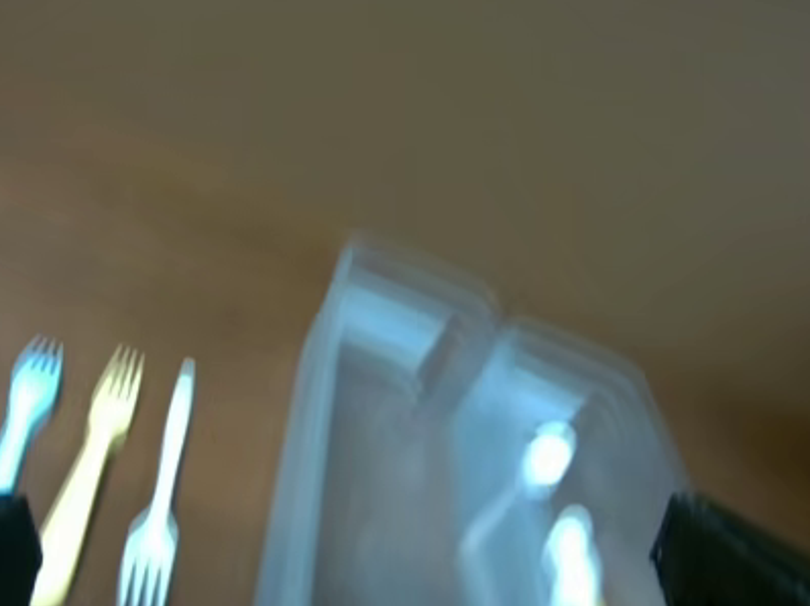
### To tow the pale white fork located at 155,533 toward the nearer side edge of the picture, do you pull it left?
Yes.

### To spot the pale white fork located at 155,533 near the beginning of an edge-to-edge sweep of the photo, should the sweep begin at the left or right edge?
Left.

